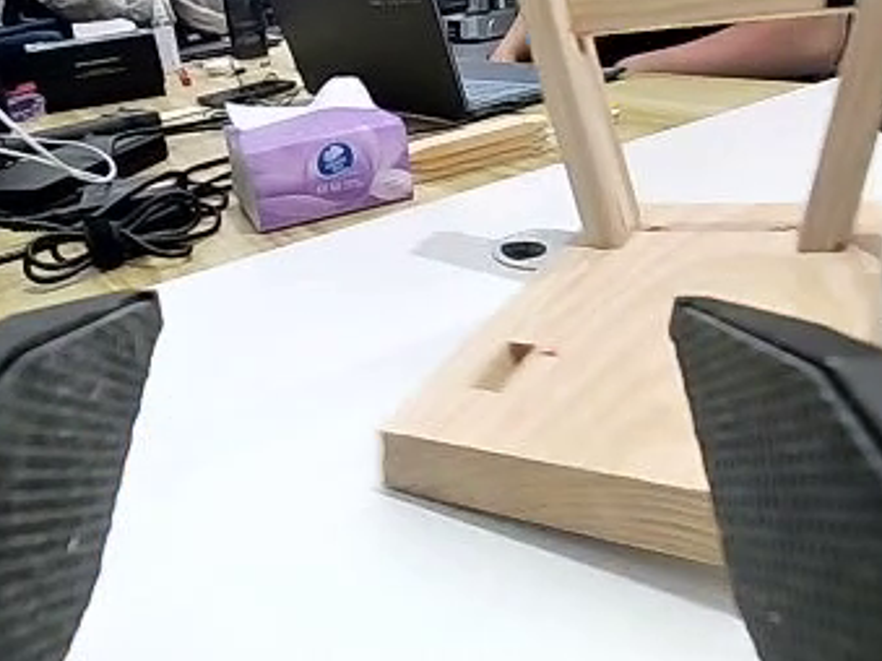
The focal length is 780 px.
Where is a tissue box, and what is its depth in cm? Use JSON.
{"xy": [308, 167], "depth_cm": 56.4}
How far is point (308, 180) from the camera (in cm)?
56.4
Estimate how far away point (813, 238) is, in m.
0.339
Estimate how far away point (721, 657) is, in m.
0.208
